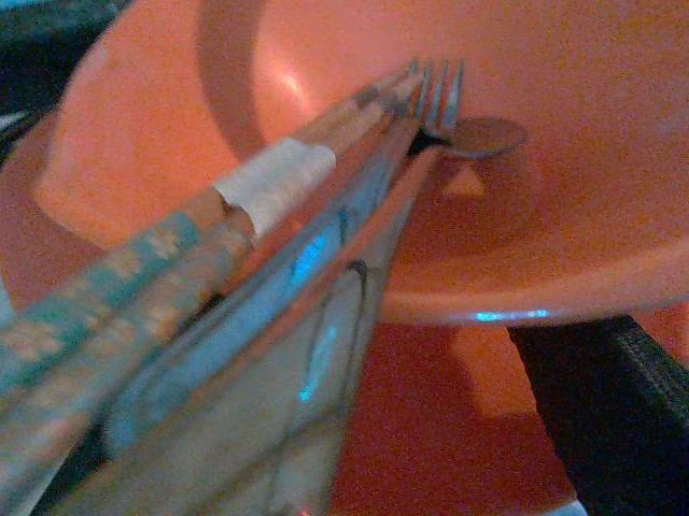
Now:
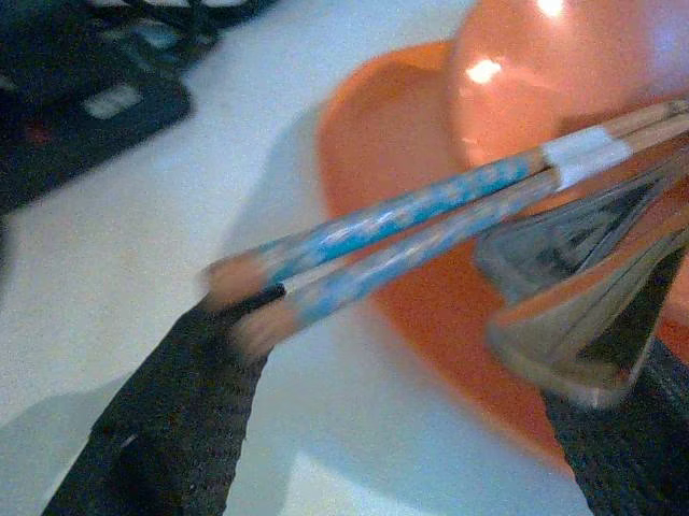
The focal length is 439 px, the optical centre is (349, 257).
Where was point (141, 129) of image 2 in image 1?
out of view
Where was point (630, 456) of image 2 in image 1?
on the gripper
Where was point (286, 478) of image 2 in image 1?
out of view
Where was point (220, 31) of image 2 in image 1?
out of view
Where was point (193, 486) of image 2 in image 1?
on the gripper
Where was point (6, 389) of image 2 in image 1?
out of view
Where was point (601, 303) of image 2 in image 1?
moved
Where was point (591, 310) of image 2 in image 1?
moved
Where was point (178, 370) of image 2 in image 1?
on the gripper
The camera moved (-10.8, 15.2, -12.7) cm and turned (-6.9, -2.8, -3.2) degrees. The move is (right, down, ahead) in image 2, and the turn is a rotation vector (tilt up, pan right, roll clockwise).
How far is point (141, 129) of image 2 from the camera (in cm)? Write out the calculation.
In image 1: out of view, so can't triangulate
Depth by eye ~ 21.8 cm
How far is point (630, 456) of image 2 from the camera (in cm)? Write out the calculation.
In image 1: it moves with the camera, so can't triangulate
Depth by eye ~ 6.4 cm
